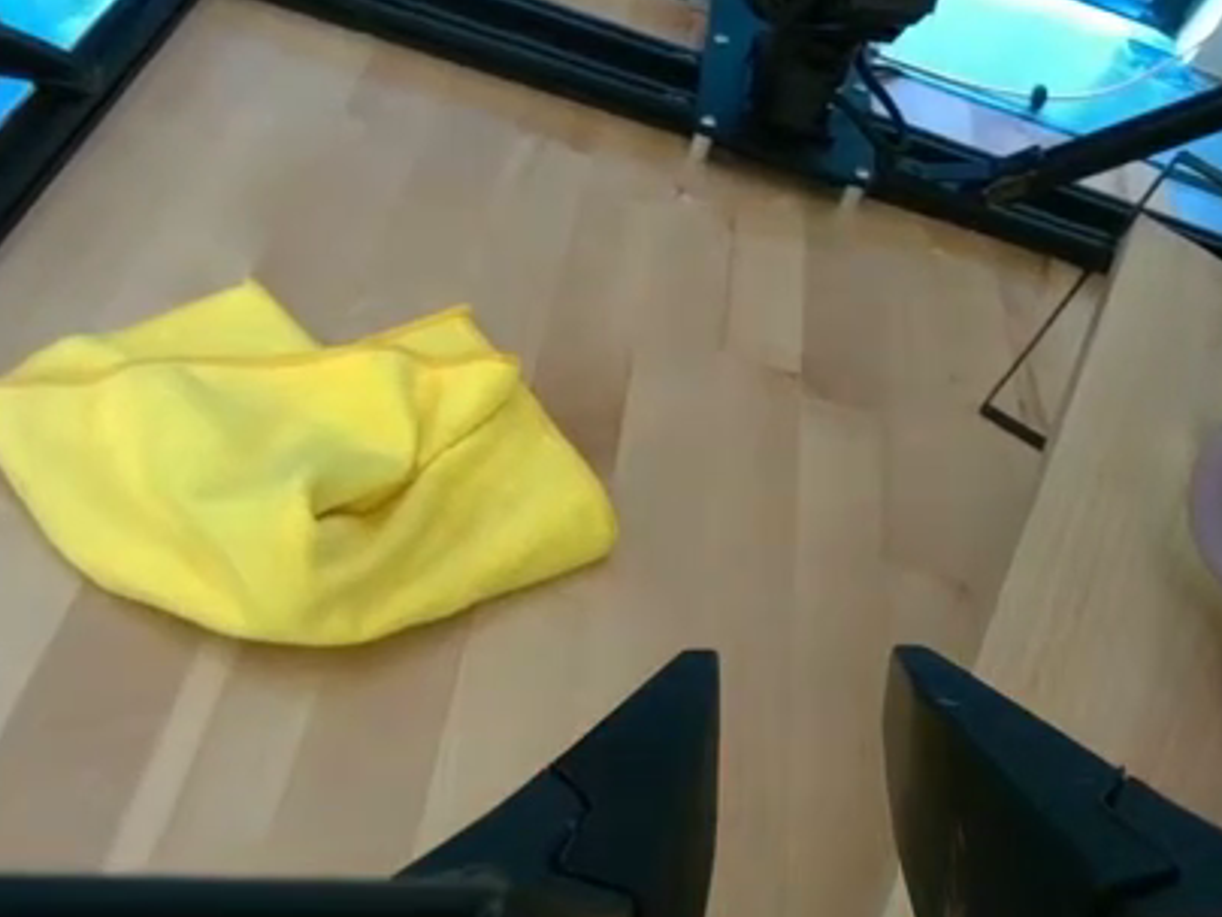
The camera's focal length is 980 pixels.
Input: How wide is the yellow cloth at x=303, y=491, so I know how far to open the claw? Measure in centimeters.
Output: 19.7 centimeters
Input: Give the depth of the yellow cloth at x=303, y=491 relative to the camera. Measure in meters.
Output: 0.346 meters
